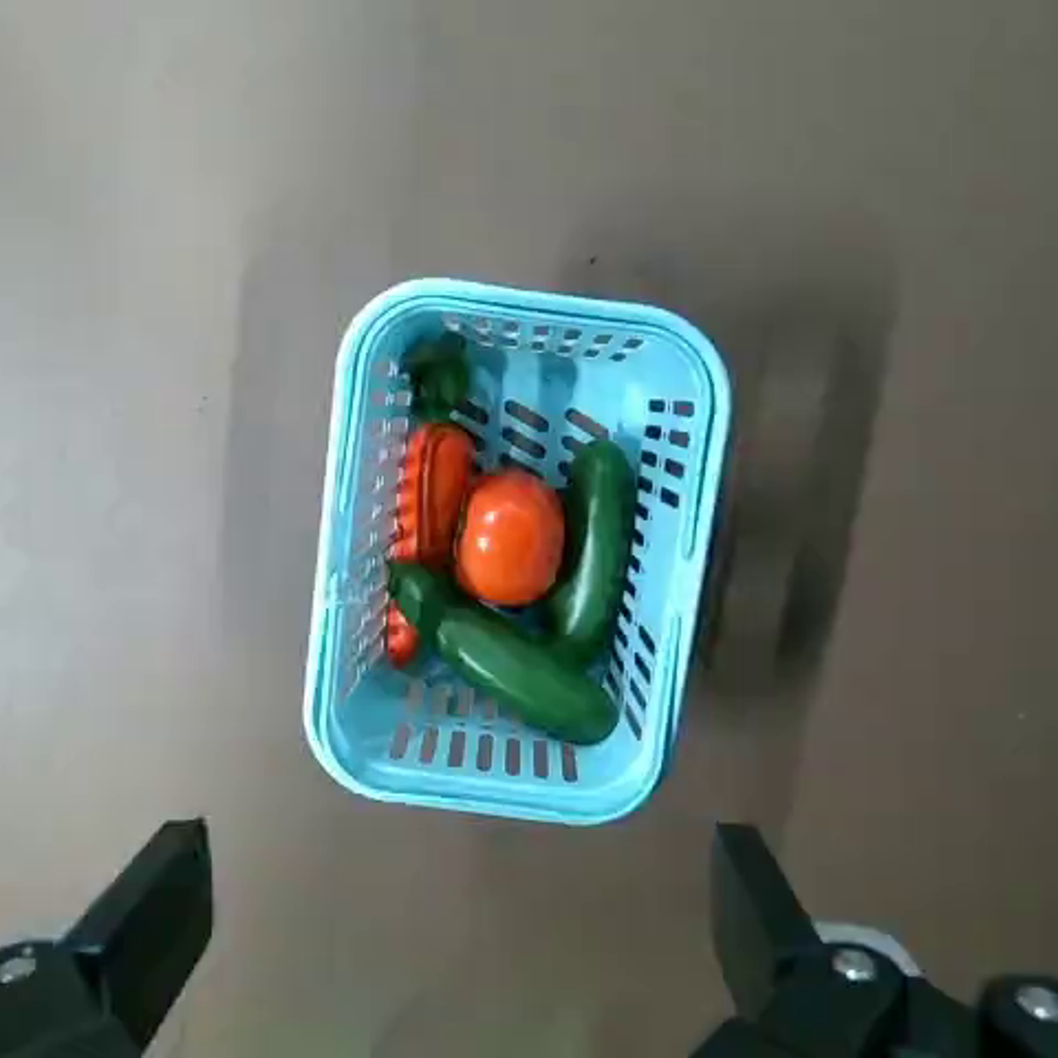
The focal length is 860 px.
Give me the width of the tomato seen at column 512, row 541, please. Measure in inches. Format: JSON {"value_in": 2.6}
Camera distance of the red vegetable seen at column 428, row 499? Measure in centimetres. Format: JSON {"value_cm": 54.4}
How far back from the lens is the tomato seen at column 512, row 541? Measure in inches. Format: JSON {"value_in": 20.2}
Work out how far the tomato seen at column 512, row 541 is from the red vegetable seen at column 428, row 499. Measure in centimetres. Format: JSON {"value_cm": 6.7}
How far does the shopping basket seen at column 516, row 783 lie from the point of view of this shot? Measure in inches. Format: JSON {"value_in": 18.5}
